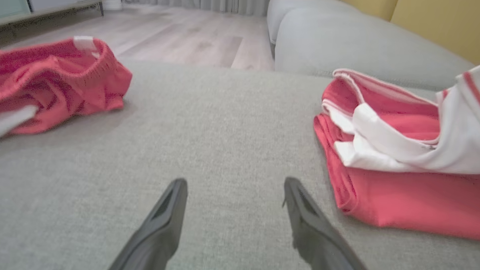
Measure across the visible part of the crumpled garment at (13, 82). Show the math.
True span ≈ 7.5 cm
Opposite edges: (5, 51), (27, 134)
Span in the image = √((27 - 5)² + (134 - 51)²) = 86 px
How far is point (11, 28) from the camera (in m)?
1.720
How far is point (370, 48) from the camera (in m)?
0.640
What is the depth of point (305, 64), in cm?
63.0
